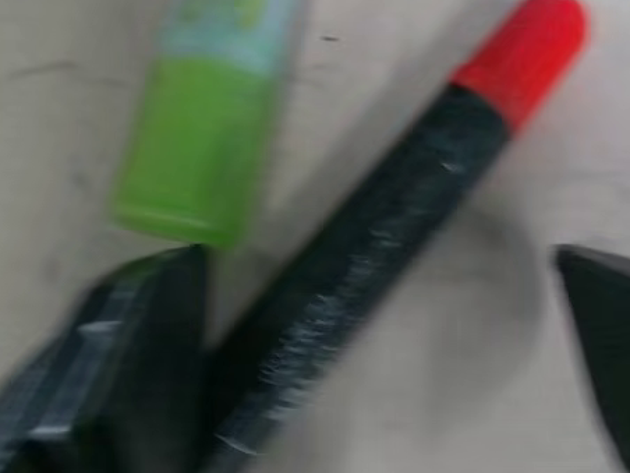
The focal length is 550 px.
Taking depth into account, what's the distance between the red cap at (530, 55) and the point at (413, 102)?

About 0.9 inches

how about the point at (147, 106), is it farther than 5.1 inches from the camera
Yes or no?

No

How far off is the red cap at (530, 55) from whoever took this picture?

About 4.1 inches

the point at (413, 102) or the point at (101, 345) nearer to camera

The point at (101, 345)

Depth of the point at (400, 455) from the viewer?

About 3.8 inches

please estimate depth for the point at (547, 218)

About 4.2 inches

Looking at this photo, what's the depth of the point at (547, 154)?

About 4.3 inches

